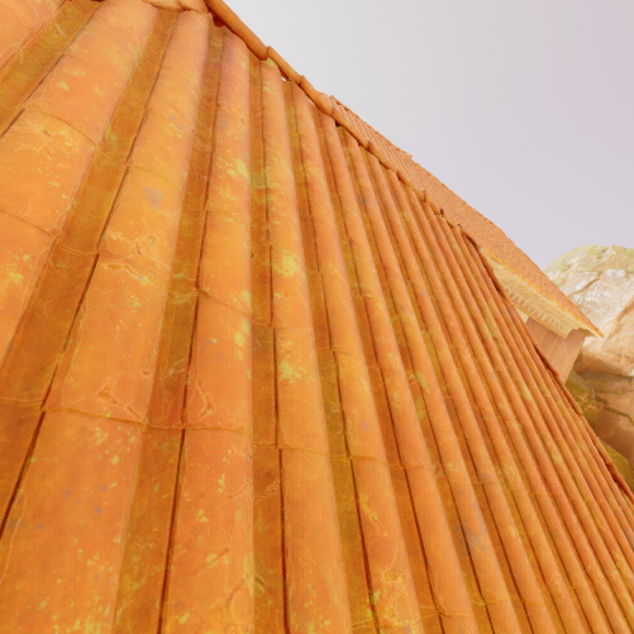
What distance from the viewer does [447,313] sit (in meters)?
2.46

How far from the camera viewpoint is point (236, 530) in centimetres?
86

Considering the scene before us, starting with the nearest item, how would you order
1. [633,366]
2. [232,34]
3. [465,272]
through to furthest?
[232,34]
[465,272]
[633,366]

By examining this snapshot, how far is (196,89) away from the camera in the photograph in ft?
5.68

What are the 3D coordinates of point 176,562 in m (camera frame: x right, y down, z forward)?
(-0.25, 0.43, 0.77)

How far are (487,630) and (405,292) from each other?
4.56 ft

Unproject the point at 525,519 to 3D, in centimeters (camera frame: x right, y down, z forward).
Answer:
(91, 88, 178)

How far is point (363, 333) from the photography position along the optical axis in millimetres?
1714

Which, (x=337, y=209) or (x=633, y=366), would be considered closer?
(x=337, y=209)

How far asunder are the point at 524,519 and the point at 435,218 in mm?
2598

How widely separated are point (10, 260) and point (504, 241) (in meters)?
13.4

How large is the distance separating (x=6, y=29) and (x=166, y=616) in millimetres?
1492

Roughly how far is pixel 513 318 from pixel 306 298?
9.73 ft

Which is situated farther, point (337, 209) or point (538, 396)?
point (538, 396)

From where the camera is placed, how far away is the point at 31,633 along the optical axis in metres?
0.59

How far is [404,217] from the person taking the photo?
2.99m

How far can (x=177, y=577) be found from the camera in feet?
2.49

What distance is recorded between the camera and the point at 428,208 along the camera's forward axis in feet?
12.0

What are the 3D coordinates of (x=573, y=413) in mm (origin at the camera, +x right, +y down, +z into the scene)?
(2193, 810, 3394)

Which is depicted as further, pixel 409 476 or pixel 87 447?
pixel 409 476

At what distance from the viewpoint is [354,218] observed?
2.20 meters

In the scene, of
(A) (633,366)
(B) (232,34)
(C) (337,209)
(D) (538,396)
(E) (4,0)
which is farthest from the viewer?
(A) (633,366)

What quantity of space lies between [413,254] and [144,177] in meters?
1.80
